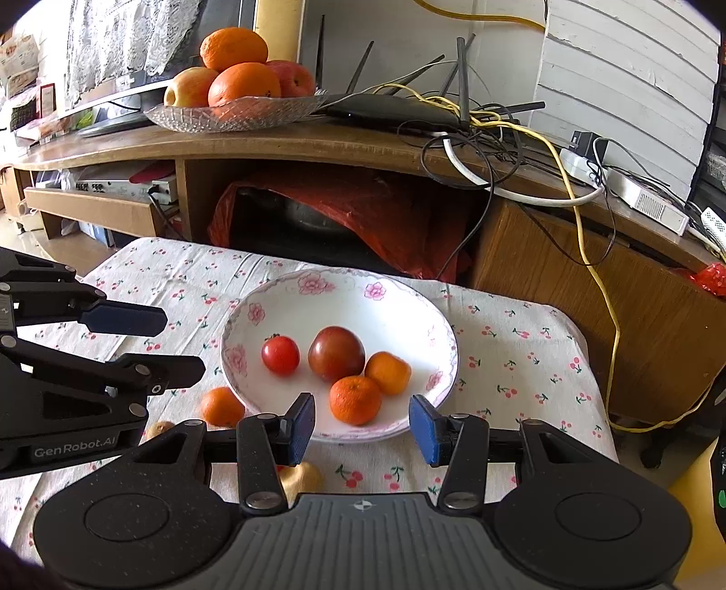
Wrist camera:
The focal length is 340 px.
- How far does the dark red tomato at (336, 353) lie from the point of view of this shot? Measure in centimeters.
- 22.8 cm
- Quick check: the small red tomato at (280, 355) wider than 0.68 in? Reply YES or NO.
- YES
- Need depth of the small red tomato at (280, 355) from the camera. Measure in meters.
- 0.237 m
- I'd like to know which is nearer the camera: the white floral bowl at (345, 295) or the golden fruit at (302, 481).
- The golden fruit
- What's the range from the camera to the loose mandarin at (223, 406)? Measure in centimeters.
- 20.1 cm
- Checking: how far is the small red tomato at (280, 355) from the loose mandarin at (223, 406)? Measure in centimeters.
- 5.7 cm
